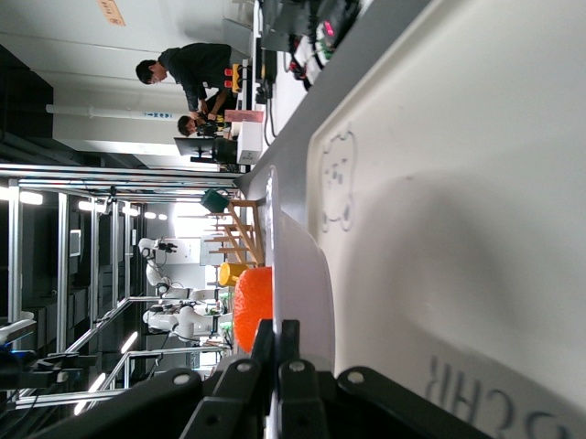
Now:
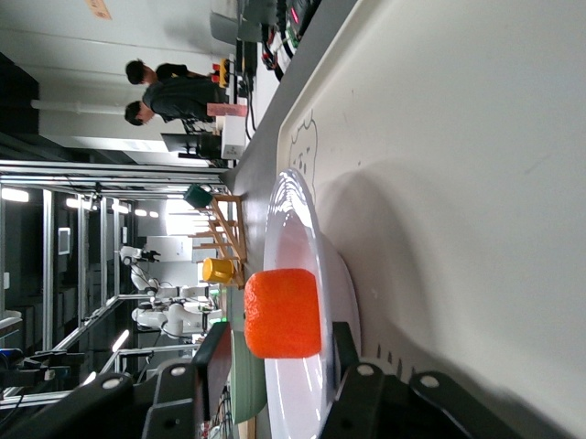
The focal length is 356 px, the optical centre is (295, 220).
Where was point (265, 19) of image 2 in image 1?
[292, 30]
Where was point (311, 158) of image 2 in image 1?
[348, 169]
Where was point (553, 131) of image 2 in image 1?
out of view
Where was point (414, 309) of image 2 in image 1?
[475, 320]
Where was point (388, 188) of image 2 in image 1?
[444, 203]
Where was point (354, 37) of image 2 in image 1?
[404, 56]
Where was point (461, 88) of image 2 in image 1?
[531, 113]
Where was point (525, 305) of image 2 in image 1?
out of view
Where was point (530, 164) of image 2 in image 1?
out of view
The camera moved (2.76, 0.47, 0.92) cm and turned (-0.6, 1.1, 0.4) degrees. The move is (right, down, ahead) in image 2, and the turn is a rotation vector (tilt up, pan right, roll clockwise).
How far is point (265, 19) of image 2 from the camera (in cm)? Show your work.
In image 1: (292, 30)
Lens distortion: small
Without the rotation = (292, 30) rotated by (0.6, -1.1, -0.4) degrees = (284, 25)
Disparity in x = 284 - 265 = 19 px
Pixels from centre = 284 - 295 = -11 px
Depth = (focal length · move right - pixels from centre · move ahead) / disparity = (356 · 2.76 - (-11) · 0.92) / 19 = (982.56 - (-10.12)) / 19 = 992.68 / 19 = 52.2 cm
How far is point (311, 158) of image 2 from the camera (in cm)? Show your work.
In image 1: (348, 169)
Lens distortion: small
Without the rotation = (348, 169) rotated by (0.6, -1.1, -0.4) degrees = (341, 165)
Disparity in x = 341 - 311 = 30 px
Pixels from centre = 341 - 295 = 46 px
Depth = (focal length · move right - pixels from centre · move ahead) / disparity = (356 · 2.76 - 46 · 0.92) / 30 = (982.56 - 42.32) / 30 = 940.24 / 30 = 31.3 cm
